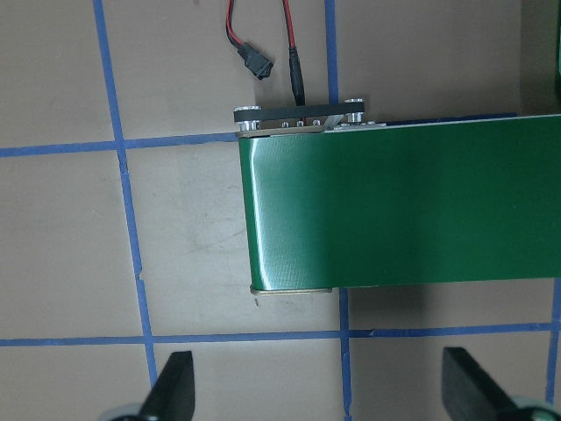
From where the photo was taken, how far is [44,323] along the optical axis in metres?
0.510

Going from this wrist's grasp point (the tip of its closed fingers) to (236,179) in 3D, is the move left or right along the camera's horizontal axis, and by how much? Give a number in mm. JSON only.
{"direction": "left", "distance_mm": 65}

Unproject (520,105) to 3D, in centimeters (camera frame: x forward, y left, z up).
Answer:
(41.9, -24.5, 11.0)

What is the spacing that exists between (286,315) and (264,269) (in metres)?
0.114

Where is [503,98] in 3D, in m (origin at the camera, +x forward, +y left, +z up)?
(0.419, -0.228, 0.117)

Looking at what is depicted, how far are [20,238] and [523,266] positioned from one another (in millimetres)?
551

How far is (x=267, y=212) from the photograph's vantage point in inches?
15.19

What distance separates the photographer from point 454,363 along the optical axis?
13.3cm

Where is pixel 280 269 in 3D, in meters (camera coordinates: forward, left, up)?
(0.395, 0.003, -0.056)

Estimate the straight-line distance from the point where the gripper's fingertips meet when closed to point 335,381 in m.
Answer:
0.375

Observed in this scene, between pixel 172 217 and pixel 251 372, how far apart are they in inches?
8.48

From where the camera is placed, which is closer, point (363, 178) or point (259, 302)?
point (363, 178)

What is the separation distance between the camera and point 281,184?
380 millimetres

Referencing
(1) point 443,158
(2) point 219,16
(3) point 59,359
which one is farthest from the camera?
(3) point 59,359

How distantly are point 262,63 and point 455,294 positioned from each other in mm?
333

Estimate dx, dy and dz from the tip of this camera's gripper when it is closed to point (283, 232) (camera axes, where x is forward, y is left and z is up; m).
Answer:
(0.228, 0.012, 0.038)

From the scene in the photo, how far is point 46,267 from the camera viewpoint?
0.493m

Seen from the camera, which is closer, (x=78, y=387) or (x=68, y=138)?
(x=68, y=138)

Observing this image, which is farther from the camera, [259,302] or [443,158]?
[259,302]

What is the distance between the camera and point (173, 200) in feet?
1.523

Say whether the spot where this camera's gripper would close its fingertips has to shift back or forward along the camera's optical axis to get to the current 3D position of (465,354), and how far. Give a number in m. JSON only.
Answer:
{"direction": "back", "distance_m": 0.025}

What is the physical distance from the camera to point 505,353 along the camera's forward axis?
477 millimetres

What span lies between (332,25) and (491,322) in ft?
1.229

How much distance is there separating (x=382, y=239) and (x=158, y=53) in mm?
302

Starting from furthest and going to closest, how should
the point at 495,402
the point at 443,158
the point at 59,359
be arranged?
the point at 59,359 > the point at 443,158 > the point at 495,402

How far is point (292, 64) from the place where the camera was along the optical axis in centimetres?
41.9

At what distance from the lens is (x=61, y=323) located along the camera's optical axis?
508mm
